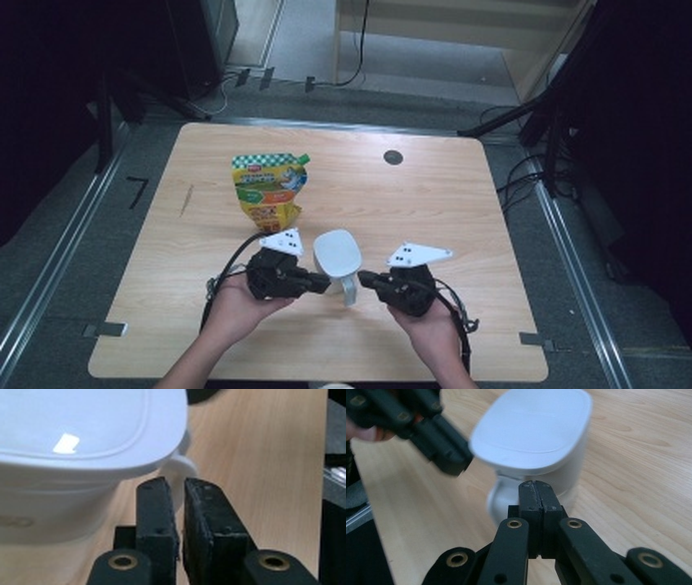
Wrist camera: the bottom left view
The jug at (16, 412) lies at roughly 87 mm from the camera.
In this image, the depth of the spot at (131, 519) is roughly 214 mm.
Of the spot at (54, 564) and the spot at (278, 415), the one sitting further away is the spot at (278, 415).
